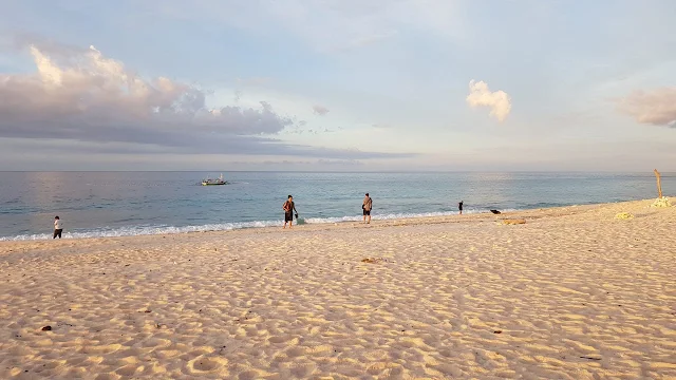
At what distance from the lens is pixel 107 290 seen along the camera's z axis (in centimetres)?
820

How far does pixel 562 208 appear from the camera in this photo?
3725 cm

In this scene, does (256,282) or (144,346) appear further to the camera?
(256,282)

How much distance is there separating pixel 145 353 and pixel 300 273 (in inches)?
188

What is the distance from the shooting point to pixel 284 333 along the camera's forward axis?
5754 millimetres

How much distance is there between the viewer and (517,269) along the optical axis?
937 centimetres

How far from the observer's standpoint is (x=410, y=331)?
18.6ft

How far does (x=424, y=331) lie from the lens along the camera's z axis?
223 inches

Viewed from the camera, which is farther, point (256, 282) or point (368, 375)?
point (256, 282)

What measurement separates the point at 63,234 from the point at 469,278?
108 ft

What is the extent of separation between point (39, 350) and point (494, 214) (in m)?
33.1

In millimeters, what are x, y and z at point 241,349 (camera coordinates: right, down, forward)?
(-1290, 2136, 5176)

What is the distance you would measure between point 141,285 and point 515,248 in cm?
1060

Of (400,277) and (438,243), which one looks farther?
(438,243)

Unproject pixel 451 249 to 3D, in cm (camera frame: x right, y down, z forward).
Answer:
(361, 190, 1234)

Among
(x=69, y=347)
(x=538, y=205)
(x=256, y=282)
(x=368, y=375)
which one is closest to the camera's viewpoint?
(x=368, y=375)

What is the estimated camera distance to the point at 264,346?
5266 mm

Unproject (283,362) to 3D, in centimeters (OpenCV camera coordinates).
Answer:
(-67, 214, 480)

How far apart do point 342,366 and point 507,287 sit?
4.65 metres

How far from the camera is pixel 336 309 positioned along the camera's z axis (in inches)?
267

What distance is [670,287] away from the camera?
24.5ft

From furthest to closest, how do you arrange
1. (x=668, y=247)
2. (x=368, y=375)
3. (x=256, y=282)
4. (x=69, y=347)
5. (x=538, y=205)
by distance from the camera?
(x=538, y=205)
(x=668, y=247)
(x=256, y=282)
(x=69, y=347)
(x=368, y=375)

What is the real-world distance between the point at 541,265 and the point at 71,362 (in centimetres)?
976
